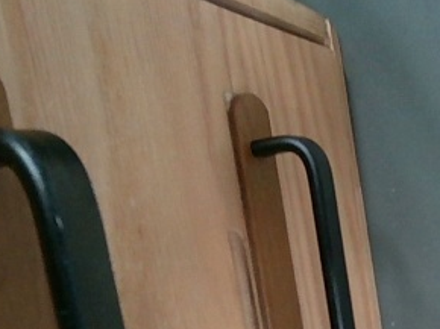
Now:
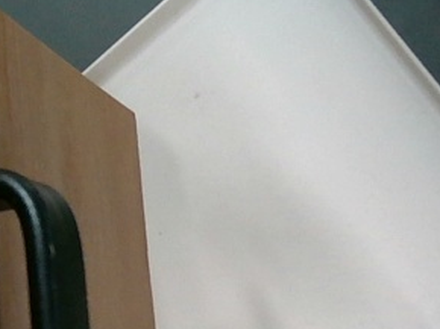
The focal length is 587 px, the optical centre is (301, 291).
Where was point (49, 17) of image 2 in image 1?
out of view
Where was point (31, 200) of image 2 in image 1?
moved
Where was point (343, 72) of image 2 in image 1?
out of view
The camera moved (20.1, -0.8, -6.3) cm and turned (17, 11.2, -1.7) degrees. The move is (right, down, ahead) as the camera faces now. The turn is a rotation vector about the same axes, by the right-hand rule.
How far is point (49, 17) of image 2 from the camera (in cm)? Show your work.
Same point in image 1: out of view, so can't triangulate
Depth ≈ 45.6 cm
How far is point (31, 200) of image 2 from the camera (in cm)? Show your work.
Same point in image 1: it moved, so can't triangulate
Depth ≈ 13.2 cm
